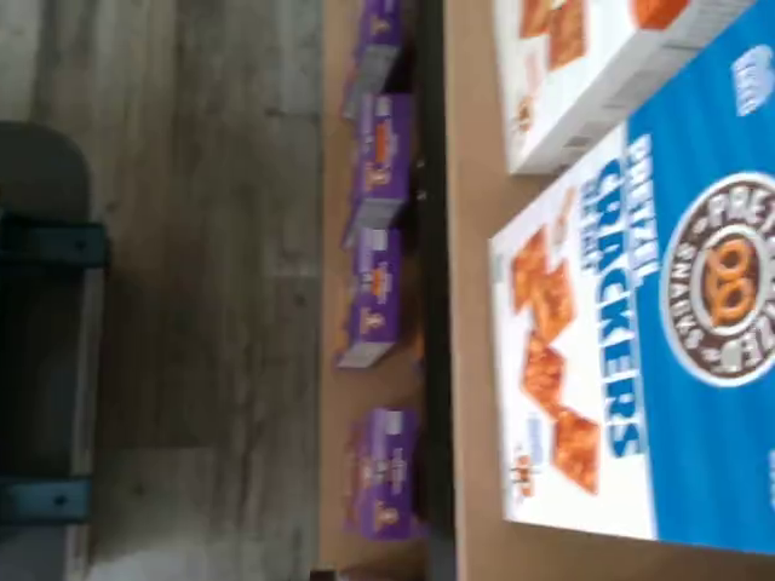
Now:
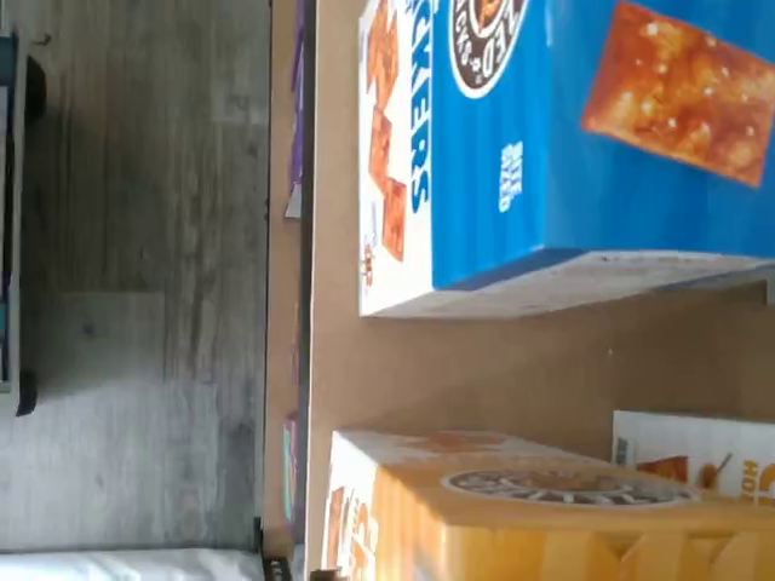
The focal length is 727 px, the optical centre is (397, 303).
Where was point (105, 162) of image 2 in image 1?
[162, 319]
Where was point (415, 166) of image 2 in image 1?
[615, 414]
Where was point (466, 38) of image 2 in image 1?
[692, 325]
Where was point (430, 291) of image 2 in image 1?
[648, 538]
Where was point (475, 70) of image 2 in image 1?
[710, 360]
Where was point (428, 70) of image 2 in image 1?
[629, 333]
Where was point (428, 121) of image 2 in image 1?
[635, 379]
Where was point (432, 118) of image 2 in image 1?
[643, 379]
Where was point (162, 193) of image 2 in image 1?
[215, 347]
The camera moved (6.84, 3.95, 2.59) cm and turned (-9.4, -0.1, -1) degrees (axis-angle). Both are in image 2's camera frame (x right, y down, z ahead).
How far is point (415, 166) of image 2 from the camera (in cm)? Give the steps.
Match in image 1: (615, 414)
Lens distortion: small
Corrected for the turn = (615, 414) rotated by (9.4, 0.1, 1) degrees = (613, 298)
Parallax in x = 613 - 415 = 198 px
Pixels from centre = 613 - 397 = 216 px
Depth = (focal length * move right - pixels from centre * move ahead) / parallax = (727 * 6.84 - 216 * 2.59) / 198 = (4972.68 - 559.44) / 198 = 4413.24 / 198 = 22.3 cm
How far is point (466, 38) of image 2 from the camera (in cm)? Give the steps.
Match in image 1: (692, 325)
Lens distortion: small
Corrected for the turn = (692, 325) rotated by (9.4, 0.1, 1) degrees = (696, 210)
Parallax in x = 696 - 466 = 230 px
Pixels from centre = 696 - 397 = 299 px
Depth = (focal length * move right - pixels from centre * move ahead) / parallax = (727 * 6.84 - 299 * 2.59) / 230 = (4972.68 - 774.41) / 230 = 4198.27 / 230 = 18.3 cm
